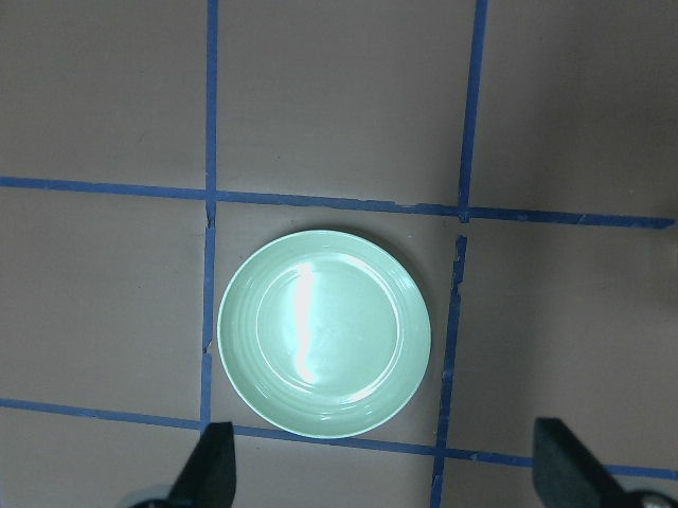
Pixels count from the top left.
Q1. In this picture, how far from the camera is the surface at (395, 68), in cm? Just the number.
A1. 44.3

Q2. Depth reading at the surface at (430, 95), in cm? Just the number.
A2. 44.3

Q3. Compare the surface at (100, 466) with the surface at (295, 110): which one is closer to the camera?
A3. surface at (295, 110)

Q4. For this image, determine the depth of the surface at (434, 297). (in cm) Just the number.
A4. 47.1

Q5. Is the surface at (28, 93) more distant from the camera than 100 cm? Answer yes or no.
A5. No

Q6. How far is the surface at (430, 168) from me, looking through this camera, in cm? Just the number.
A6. 45.3

